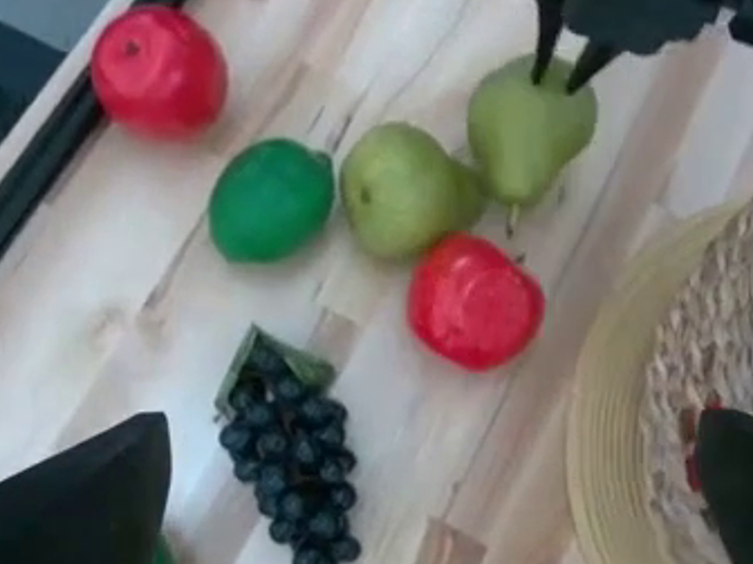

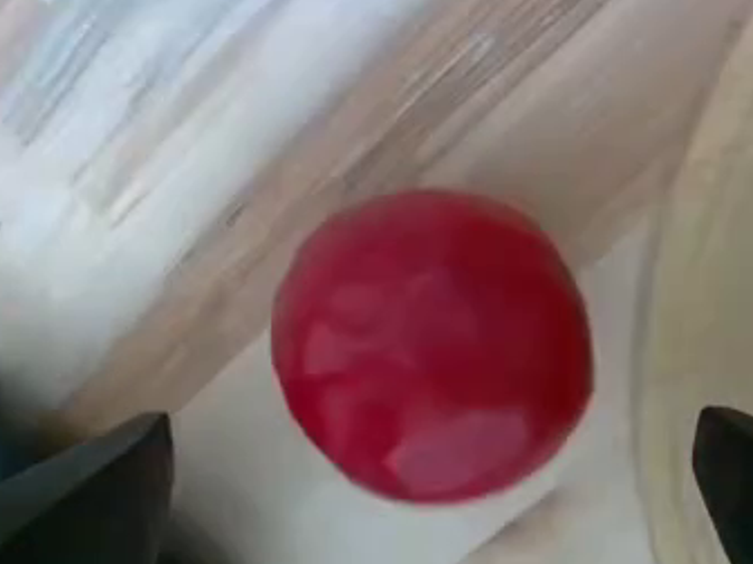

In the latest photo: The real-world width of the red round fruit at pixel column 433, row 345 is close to 66 millimeters.
